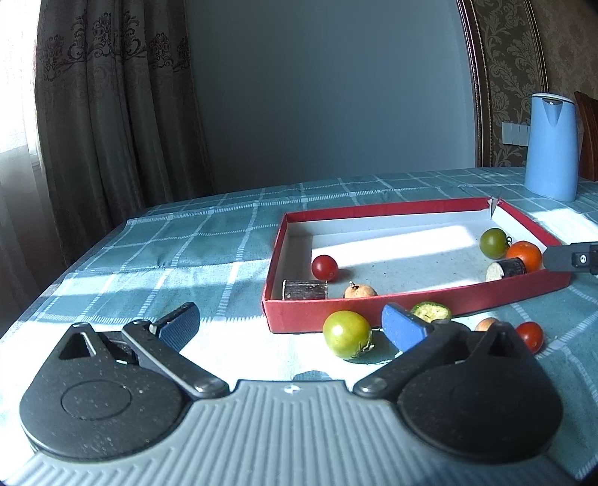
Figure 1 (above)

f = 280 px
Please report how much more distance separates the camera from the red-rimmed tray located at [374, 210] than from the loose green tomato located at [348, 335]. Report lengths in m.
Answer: The gap is 0.188 metres.
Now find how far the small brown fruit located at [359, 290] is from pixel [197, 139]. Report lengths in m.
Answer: My estimate is 1.236 metres.
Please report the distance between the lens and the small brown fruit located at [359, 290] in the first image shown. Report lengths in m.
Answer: 0.210 metres from the camera.
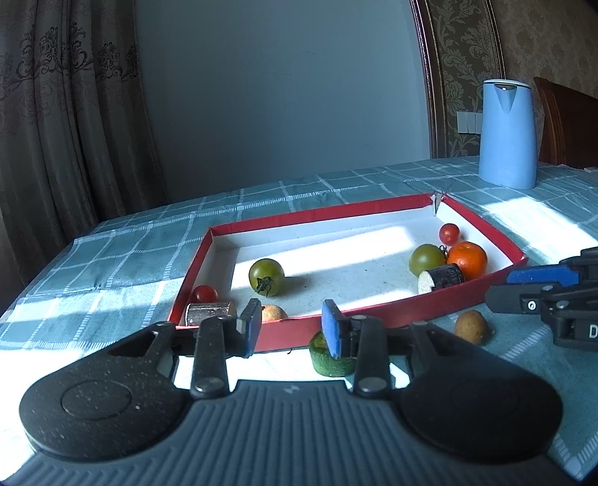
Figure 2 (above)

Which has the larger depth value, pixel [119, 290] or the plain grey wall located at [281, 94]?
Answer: Probably the plain grey wall located at [281, 94].
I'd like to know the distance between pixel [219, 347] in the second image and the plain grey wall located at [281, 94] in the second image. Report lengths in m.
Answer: The distance is about 1.144 metres.
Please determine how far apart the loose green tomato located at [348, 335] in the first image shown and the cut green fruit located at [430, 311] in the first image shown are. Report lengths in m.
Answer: Looks like 0.063 metres.
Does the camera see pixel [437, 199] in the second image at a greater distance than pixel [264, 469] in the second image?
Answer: Yes
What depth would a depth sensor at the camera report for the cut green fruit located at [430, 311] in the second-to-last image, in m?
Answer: Maybe 0.174 metres.
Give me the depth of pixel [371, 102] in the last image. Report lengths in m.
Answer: Depth: 1.006 metres.
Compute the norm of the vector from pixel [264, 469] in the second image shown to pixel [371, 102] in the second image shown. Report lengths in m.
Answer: My estimate is 1.181 metres.
